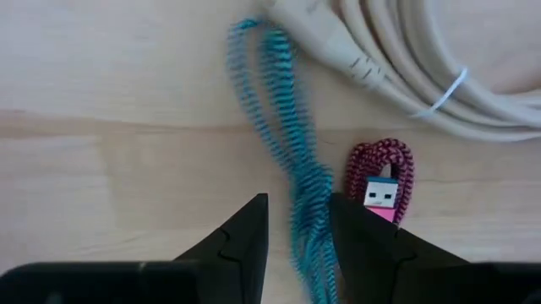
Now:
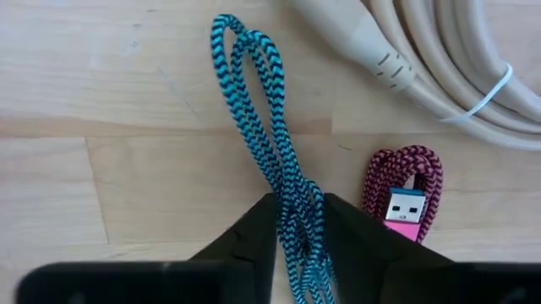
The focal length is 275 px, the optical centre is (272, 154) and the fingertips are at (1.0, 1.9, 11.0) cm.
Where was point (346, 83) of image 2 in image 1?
[325, 84]
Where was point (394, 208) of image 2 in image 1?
[370, 194]
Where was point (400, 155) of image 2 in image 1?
[375, 148]
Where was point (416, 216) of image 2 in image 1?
[390, 202]
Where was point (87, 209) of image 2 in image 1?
[99, 199]
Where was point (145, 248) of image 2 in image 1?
[155, 234]
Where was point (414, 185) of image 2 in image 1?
[391, 175]
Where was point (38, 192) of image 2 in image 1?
[55, 184]
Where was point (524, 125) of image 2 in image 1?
[484, 119]
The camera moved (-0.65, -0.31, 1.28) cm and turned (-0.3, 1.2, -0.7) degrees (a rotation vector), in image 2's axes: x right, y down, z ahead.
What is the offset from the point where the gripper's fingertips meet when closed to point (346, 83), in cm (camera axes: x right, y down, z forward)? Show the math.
In image 1: (325, 84)
Lens distortion: small
Without the rotation = (325, 84) rotated by (0.3, -1.2, 0.7) degrees = (320, 83)
Shift in x = 320 - 346 = -26 px
Pixels from centre = 320 - 272 = 48 px
Depth = (focal length * move right - pixels from centre * move ahead) / shift = (275 * (-0.65) - 48 * 1.28) / (-26) = (-178.75 - 61.44) / (-26) = -240.19 / (-26) = 9.2 cm
Right of the camera = (x - centre x) * depth / focal length = (346 - 272) * 9.2 / 275 = 2.5 cm
Down from the camera = (y - centre y) * depth / focal length = (83 - 154) * 9.2 / 275 = -2.4 cm
Offset = (right, down, depth) - fingertips = (2.5, -2.4, 9.2) - (1.0, 1.9, 11.0) = (1.5, -4.3, -1.8) cm
If I closed now, would that point be between the fingertips? no
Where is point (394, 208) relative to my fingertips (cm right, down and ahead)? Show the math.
In image 1: (370, 194)
Lens distortion: small
Without the rotation = (370, 194) rotated by (0.3, -1.2, 0.7) degrees = (363, 193)
Shift in x = 363 - 394 = -31 px
Pixels from centre = 363 - 272 = 91 px
Depth = (focal length * move right - pixels from centre * move ahead) / shift = (275 * (-0.65) - 91 * 1.28) / (-31) = (-178.75 - 116.48) / (-31) = -295.23 / (-31) = 9.5 cm
Right of the camera = (x - centre x) * depth / focal length = (394 - 272) * 9.5 / 275 = 4.2 cm
Down from the camera = (y - centre y) * depth / focal length = (208 - 154) * 9.5 / 275 = 1.9 cm
Offset = (right, down, depth) - fingertips = (4.2, 1.9, 9.5) - (1.0, 1.9, 11.0) = (3.2, 0.0, -1.5) cm
If I closed now, would that point be between the fingertips? maybe
